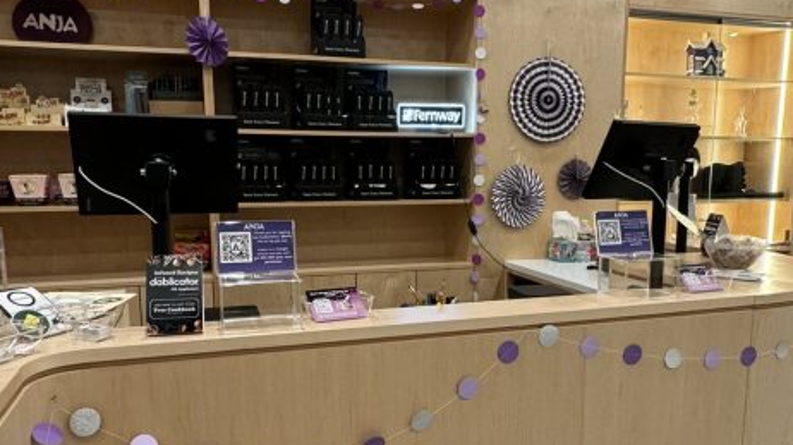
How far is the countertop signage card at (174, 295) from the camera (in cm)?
139.4
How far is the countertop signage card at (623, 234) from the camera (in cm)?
188.1
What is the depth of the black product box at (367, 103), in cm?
328.3
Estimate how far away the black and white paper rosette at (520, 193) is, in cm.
347.3
